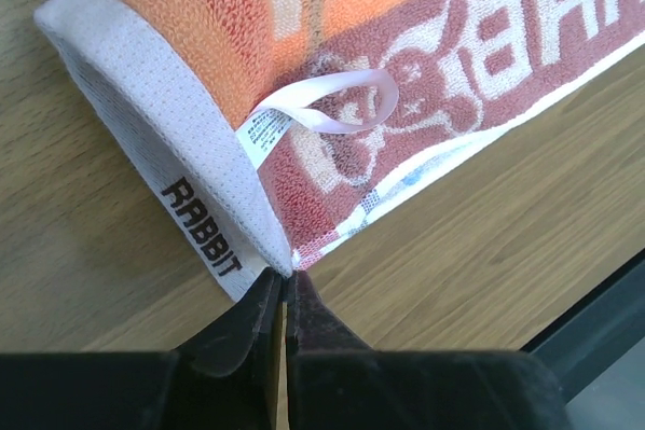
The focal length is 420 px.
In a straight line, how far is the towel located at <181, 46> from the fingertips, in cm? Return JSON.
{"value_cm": 8.0}
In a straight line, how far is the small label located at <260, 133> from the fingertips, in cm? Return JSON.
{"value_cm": 5.0}
